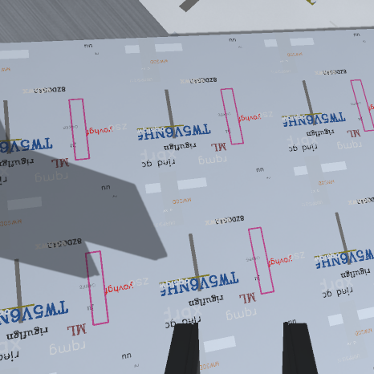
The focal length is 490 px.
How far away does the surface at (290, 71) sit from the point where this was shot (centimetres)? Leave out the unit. 23.2
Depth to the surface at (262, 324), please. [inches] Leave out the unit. 7.7
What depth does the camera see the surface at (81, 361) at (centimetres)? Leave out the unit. 18.4
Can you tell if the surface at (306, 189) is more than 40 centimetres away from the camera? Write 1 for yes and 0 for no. 0
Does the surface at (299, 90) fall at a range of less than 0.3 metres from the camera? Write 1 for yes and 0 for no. 1
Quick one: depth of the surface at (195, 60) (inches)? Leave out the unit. 9.0
